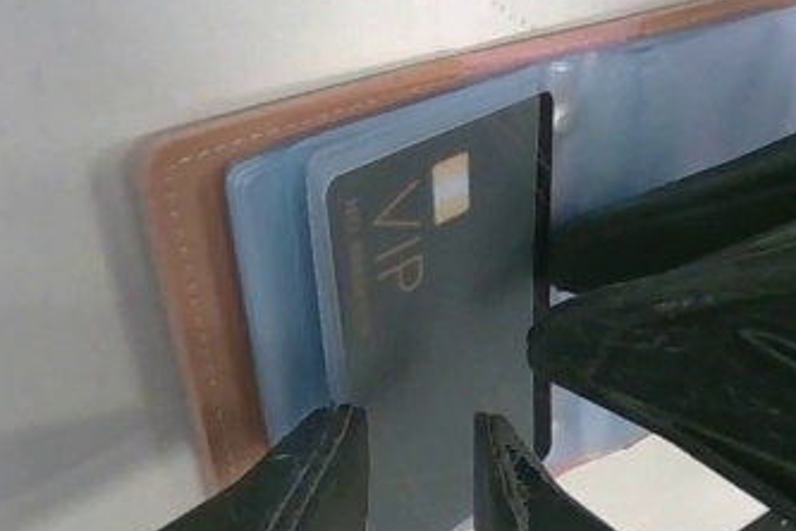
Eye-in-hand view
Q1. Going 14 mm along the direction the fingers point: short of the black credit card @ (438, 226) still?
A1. Yes.

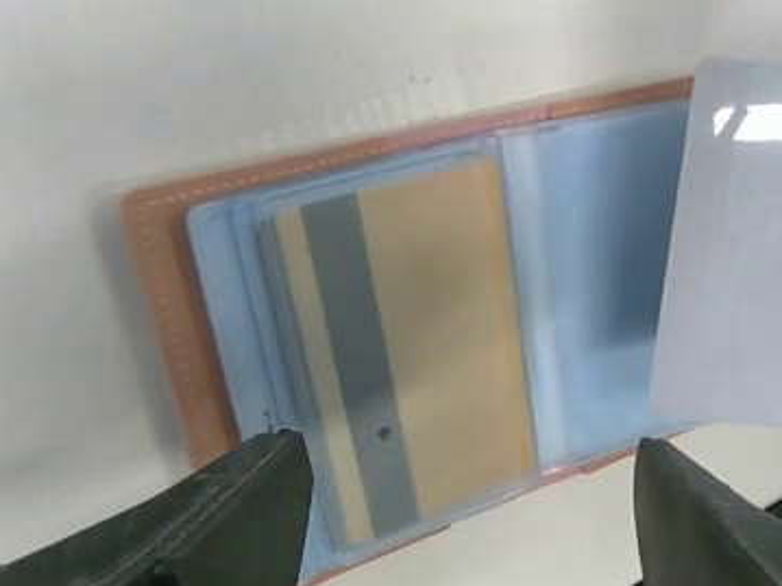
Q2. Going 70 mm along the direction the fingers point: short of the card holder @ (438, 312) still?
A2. No.

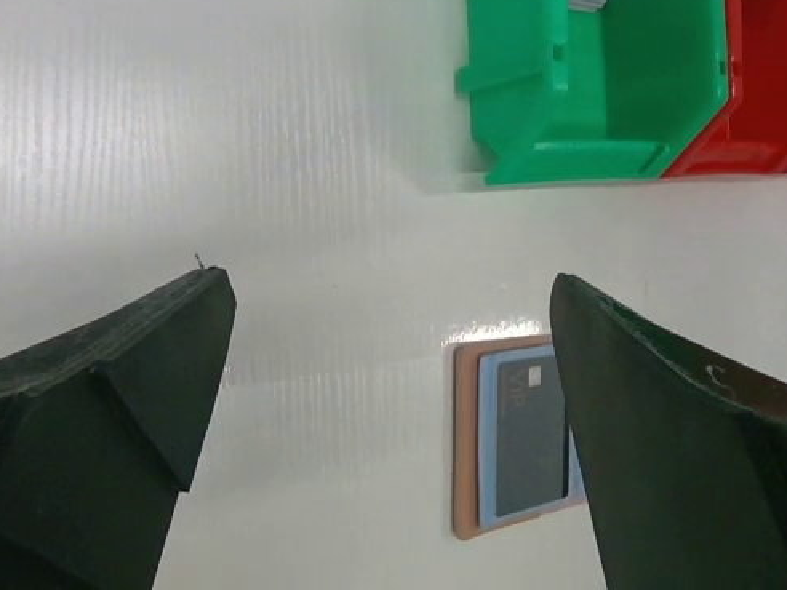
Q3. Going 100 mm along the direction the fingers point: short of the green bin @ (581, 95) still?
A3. Yes.

